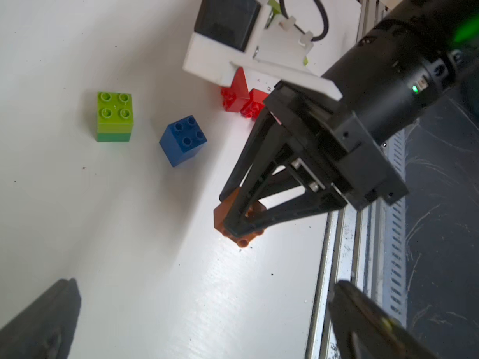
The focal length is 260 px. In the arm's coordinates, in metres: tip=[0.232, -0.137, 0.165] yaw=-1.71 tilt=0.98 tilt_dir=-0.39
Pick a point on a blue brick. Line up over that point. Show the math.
Blue brick: pixel (183, 140)
Spot straight below the gripper: (142, 289)
Error right in the image: about 0.022 m
Error up in the image: about 0.122 m
Image right, in the arm's axes = (cos(yaw), sin(yaw)) = (cos(-1.71), sin(-1.71)) = (-0.139, -0.990)
Image up, in the arm's axes = (-sin(yaw), cos(yaw)) = (0.990, -0.139)
Move = error right * image right + error up * image up = 0.022 * (-0.139, -0.990) + 0.122 * (0.990, -0.139) = (0.118, -0.039) m
Target = tip + move = (0.232, -0.137) + (0.118, -0.039) = (0.350, -0.176) m
Distance to move = sqrt(0.118^2 + (-0.039)^2) = 0.124 m
Lined up before moving (within 0.02 m)? 0.124 >= 0.02, so no
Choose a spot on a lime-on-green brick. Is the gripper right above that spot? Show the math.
Lime-on-green brick: pixel (114, 115)
Spot straight below the gripper: (142, 289)
Error right in the image: about -0.045 m
Error up in the image: about 0.134 m
Image right, in the arm's axes = (cos(yaw), sin(yaw)) = (cos(-1.71), sin(-1.71)) = (-0.139, -0.990)
Image up, in the arm's axes = (-sin(yaw), cos(yaw)) = (0.990, -0.139)
Move = error right * image right + error up * image up = -0.045 * (-0.139, -0.990) + 0.134 * (0.990, -0.139) = (0.139, 0.026) m
Target = tip + move = (0.232, -0.137) + (0.139, 0.026) = (0.371, -0.111) m
Distance to move = sqrt(0.139^2 + 0.026^2) = 0.141 m
Lined up (within 0.02 m)? 0.141 >= 0.02, so no
